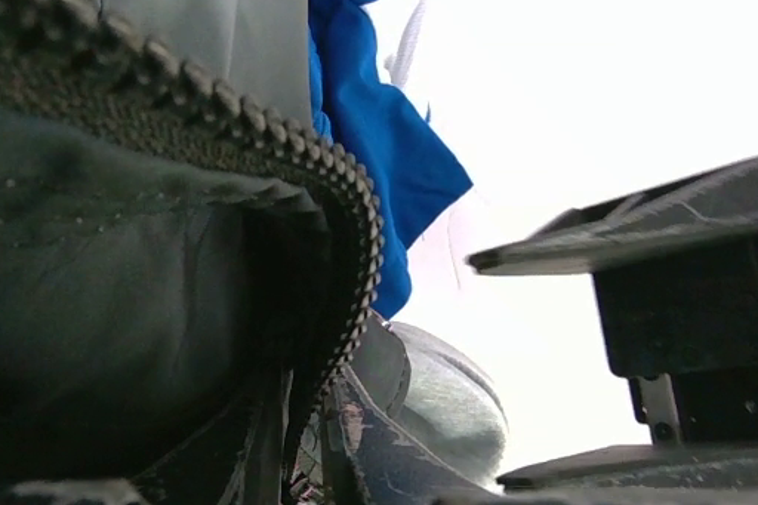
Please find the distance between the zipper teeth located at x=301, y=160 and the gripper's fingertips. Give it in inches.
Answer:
Something like 2.4 in.
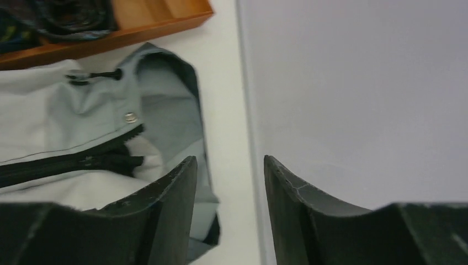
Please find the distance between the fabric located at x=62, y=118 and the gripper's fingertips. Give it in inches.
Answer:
Something like 5.9 in.
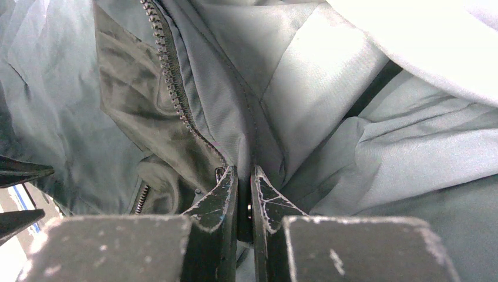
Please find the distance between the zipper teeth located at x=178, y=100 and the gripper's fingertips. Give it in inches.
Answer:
Something like 2.2 in.
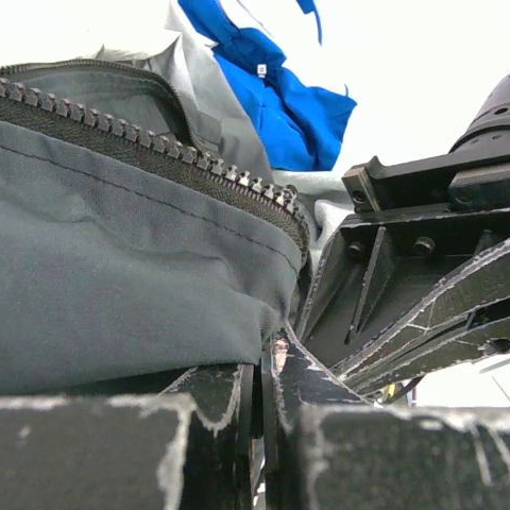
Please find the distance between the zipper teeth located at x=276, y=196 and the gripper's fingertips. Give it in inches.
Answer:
Something like 2.0 in.
